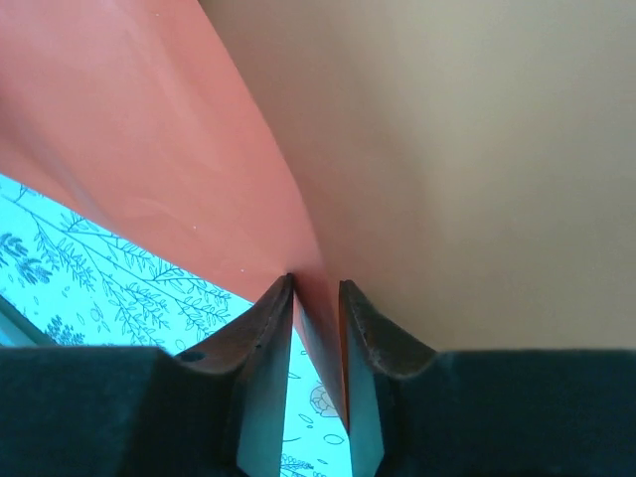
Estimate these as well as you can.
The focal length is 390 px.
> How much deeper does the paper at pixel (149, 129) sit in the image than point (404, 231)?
3.0 centimetres.
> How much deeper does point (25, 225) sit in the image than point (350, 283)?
9.5 centimetres.
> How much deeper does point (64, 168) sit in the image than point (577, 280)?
7.1 centimetres.
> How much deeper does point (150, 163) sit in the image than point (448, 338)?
3.0 centimetres.
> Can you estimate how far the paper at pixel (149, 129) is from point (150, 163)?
1.5 centimetres.
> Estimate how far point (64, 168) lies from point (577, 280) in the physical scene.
22.7 centimetres.
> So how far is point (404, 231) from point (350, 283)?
2.8 centimetres.
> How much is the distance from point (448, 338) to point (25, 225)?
24.3 centimetres.
